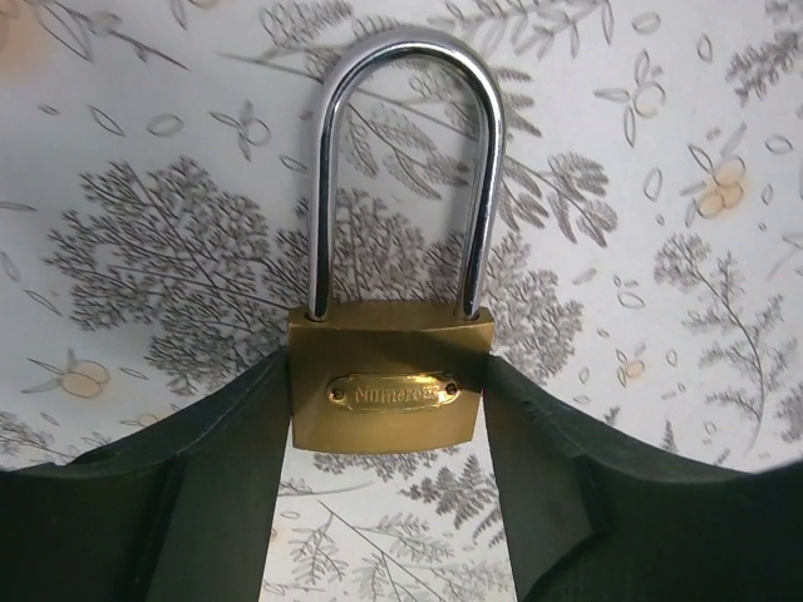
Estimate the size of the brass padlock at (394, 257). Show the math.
True span ≈ 11.3 cm
Opposite edges: (382, 453), (410, 28)
Apparent span = √((410 - 382)² + (453 - 28)²) = 426 px
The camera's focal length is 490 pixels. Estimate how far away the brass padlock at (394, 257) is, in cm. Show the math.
Distance from the camera = focal length × true span / apparent span = 490 × 11.3 / 426 = 13.0 cm
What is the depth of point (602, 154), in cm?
12.9
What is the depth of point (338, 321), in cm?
13.5
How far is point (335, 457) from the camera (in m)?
0.178
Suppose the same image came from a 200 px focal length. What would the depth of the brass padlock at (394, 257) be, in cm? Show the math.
Distance from the camera = focal length × true span / apparent span = 200 × 11.3 / 426 = 5.3 cm
